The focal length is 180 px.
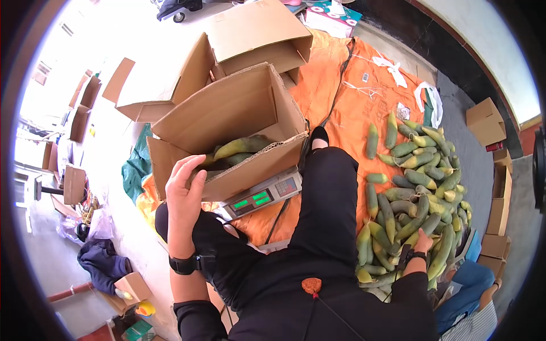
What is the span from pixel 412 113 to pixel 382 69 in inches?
13.64

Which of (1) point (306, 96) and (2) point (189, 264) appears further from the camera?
(1) point (306, 96)

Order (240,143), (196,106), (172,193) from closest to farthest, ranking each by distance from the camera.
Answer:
(172,193)
(196,106)
(240,143)

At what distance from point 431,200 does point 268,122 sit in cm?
78.6

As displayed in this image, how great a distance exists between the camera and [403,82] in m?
0.835

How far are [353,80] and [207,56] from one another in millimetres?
780

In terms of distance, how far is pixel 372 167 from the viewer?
2.568 ft

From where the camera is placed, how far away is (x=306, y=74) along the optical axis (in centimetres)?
82.8

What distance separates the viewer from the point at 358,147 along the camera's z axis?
0.789m

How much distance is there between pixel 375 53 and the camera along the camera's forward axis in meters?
0.900

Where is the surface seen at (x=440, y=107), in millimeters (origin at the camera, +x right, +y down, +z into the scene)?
(1126, -447, 787)

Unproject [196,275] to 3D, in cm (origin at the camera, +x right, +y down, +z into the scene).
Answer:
(-16.1, 19.8, 26.0)

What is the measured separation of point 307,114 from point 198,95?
568 mm

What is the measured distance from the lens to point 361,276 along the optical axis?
22.52 inches

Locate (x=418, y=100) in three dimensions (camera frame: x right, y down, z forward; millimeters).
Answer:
(883, -451, 802)

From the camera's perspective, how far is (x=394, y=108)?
0.821 metres

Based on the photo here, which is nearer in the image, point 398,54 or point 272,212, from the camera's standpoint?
point 272,212

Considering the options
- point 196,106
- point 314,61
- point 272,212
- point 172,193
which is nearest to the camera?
point 172,193

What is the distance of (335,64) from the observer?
33.01 inches

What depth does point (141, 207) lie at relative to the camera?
77.1 cm

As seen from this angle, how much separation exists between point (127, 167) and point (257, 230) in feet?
2.775

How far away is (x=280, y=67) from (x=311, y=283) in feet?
2.517

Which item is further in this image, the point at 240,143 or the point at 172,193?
the point at 240,143
